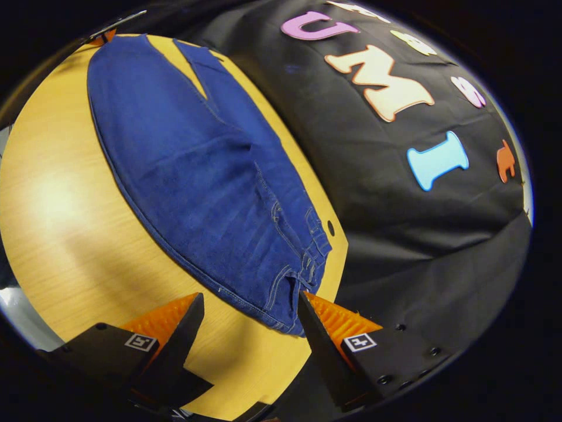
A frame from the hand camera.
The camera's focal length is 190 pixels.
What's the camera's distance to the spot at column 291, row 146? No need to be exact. 0.57 metres
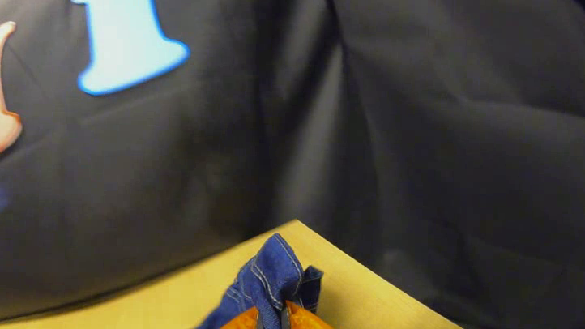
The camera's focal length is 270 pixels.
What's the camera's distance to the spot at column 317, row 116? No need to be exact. 0.54 metres
